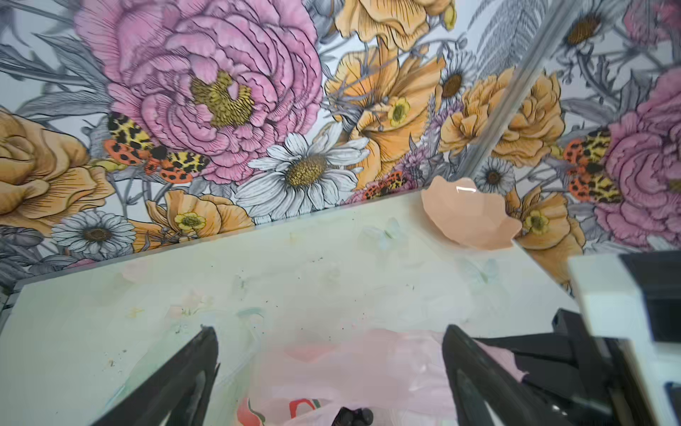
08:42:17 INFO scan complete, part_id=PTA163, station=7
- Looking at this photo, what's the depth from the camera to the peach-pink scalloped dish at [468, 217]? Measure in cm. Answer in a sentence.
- That's 69.4 centimetres.
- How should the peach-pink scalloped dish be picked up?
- Gently, by its rim
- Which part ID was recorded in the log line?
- PTA163
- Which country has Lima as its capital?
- Peru
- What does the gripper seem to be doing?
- Grasping a thin pink plastic item
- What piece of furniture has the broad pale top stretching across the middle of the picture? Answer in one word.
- Table
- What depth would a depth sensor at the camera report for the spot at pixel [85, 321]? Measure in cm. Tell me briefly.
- Close to 43.7 centimetres.
